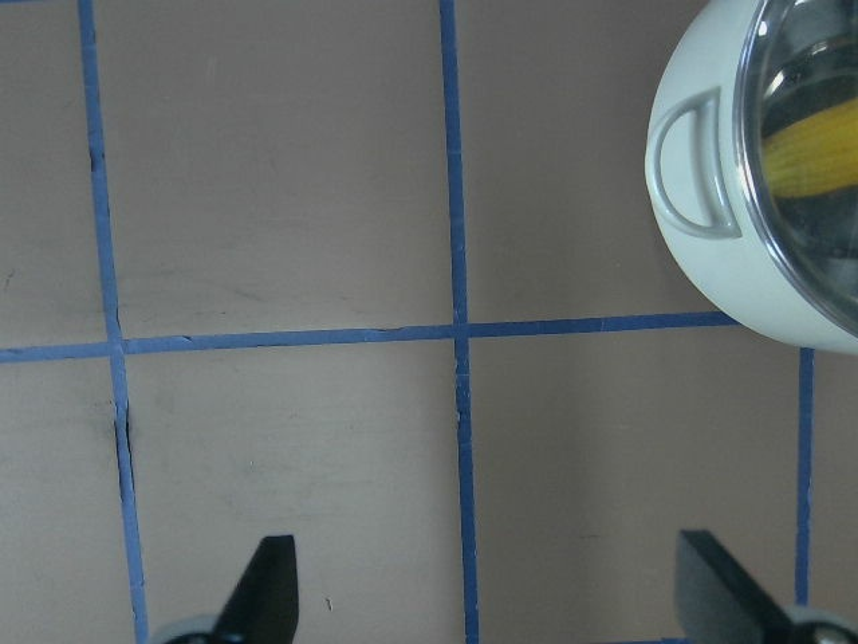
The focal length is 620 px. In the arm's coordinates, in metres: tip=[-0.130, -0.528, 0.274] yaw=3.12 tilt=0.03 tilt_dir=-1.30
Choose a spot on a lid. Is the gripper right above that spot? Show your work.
Lid: at (797, 93)
Spot straight below the gripper: (453, 375)
Offset right in the image: about 0.198 m
Offset up in the image: about 0.172 m
Image right, in the arm's axes = (cos(yaw), sin(yaw)) = (cos(3.12), sin(3.12)) = (-1.000, 0.022)
Image up, in the arm's axes = (-sin(yaw), cos(yaw)) = (-0.022, -1.000)
Move = offset right * image right + offset up * image up = 0.198 * (-1.000, 0.022) + 0.172 * (-0.022, -1.000) = (-0.202, -0.168) m
Goal = tip + move = (-0.130, -0.528) + (-0.202, -0.168) = (-0.332, -0.696) m
Distance to move = sqrt((-0.202)^2 + (-0.168)^2) = 0.263 m
Lined up (within 0.02 m)? 0.263 >= 0.02, so no
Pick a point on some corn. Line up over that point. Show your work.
Corn: at (809, 157)
Spot straight below the gripper: (453, 375)
Offset right in the image: about 0.192 m
Offset up in the image: about 0.131 m
Image right, in the arm's axes = (cos(yaw), sin(yaw)) = (cos(3.12), sin(3.12)) = (-1.000, 0.022)
Image up, in the arm's axes = (-sin(yaw), cos(yaw)) = (-0.022, -1.000)
Move = offset right * image right + offset up * image up = 0.192 * (-1.000, 0.022) + 0.131 * (-0.022, -1.000) = (-0.195, -0.127) m
Goal = tip + move = (-0.130, -0.528) + (-0.195, -0.127) = (-0.325, -0.655) m
Distance to move = sqrt((-0.195)^2 + (-0.127)^2) = 0.233 m
Lined up before the move (within 0.02 m)? 0.233 >= 0.02, so no
